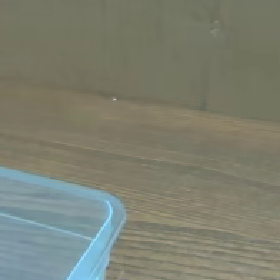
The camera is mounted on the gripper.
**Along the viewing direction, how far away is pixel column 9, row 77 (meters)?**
Approximately 0.713 meters.

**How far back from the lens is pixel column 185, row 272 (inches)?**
Approximately 14.4 inches.

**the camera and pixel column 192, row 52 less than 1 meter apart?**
Yep.

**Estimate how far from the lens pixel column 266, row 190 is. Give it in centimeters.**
Approximately 47.3 centimeters.

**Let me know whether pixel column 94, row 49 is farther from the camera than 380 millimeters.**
Yep.

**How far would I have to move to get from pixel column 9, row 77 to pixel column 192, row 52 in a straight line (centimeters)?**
Approximately 28.6 centimeters.

